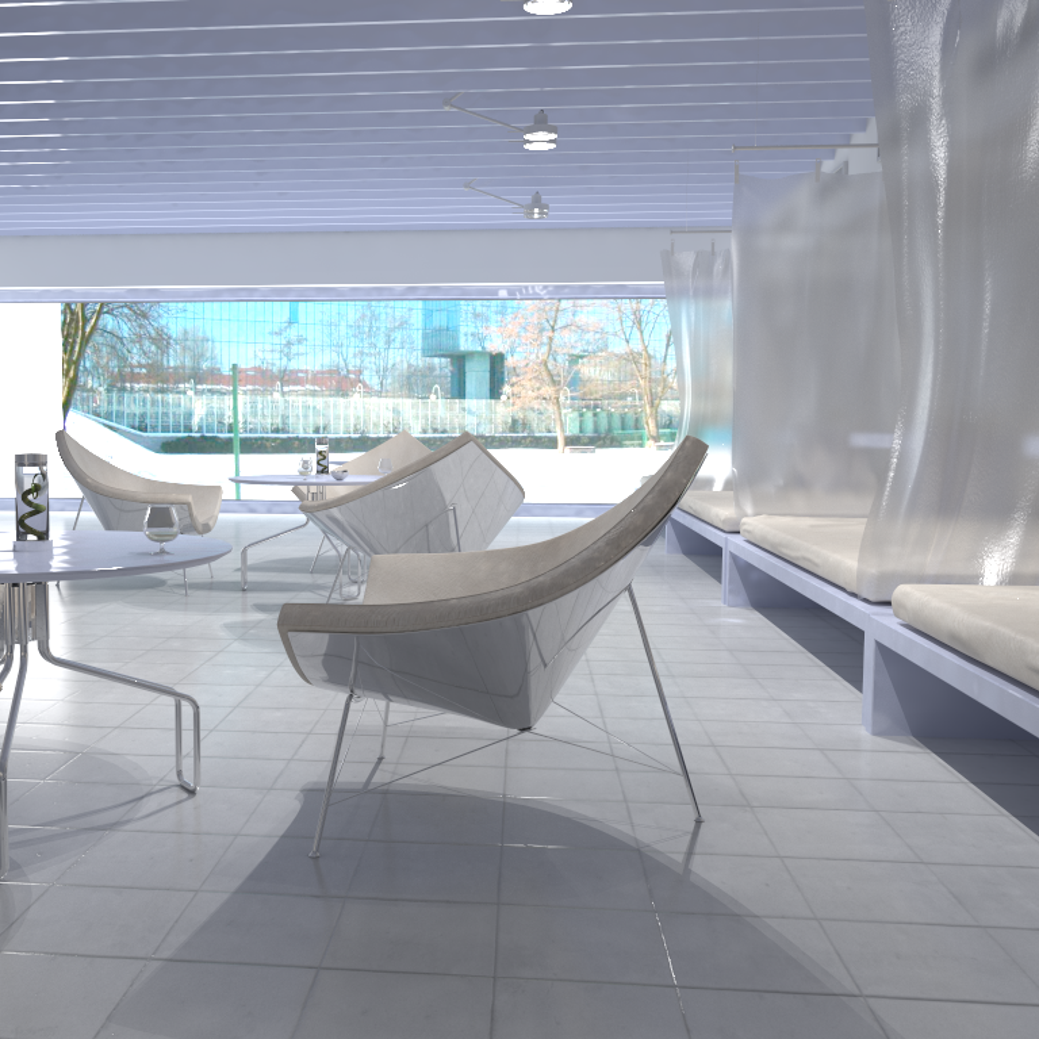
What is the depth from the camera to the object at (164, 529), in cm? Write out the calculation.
Edge pixels: (161, 505), (161, 553)
Actual size across the view ≈ 8.9 cm
Size in the image = 553 − 505 = 48 px
Focal length ≈ 1200 px
Distance from the camera = focal length × actual size / size in the image = 1200 × 8.9 / 48 = 222.5 cm
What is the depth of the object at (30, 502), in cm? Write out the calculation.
Edge pixels: (32, 453), (32, 550)
Actual size across the view ≈ 18.7 cm
Size in the image = 550 − 453 = 97 px
Distance from the camera = focal length × actual size / size in the image = 1200 × 18.7 / 97 = 231.3 cm
